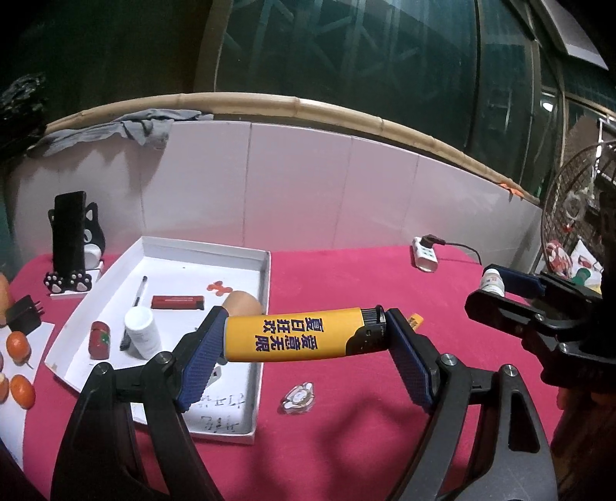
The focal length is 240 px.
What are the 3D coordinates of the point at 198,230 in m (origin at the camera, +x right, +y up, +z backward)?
(-0.196, 0.040, -0.409)

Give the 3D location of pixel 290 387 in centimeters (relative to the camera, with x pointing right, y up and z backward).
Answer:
(-1.6, -14.9, -23.2)

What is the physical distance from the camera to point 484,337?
0.32m

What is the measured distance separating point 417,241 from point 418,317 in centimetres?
27.8

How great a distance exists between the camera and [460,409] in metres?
0.05

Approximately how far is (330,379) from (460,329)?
0.843ft

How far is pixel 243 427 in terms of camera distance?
179 mm

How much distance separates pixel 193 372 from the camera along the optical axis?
70mm

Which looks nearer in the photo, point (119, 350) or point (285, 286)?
point (119, 350)

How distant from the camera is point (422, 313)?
1.205ft

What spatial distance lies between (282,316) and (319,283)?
30.2 centimetres

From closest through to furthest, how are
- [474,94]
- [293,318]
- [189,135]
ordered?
[293,318] → [189,135] → [474,94]

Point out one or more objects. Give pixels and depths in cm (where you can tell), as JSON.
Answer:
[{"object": "yellow lighter", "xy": [304, 335], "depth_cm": 10.3}, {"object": "small badge", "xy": [298, 397], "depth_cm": 21.0}, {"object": "red cylinder", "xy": [99, 340]}, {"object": "white bottle", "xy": [142, 331], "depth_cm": 18.9}, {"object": "cat stand", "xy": [71, 242]}, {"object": "pen", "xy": [140, 292], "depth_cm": 29.8}]

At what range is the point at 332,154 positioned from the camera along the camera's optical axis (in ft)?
1.39

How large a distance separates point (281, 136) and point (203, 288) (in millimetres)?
285

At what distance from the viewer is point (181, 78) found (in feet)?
1.24

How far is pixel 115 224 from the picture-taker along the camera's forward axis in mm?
337

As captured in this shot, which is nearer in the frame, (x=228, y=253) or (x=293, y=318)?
(x=293, y=318)
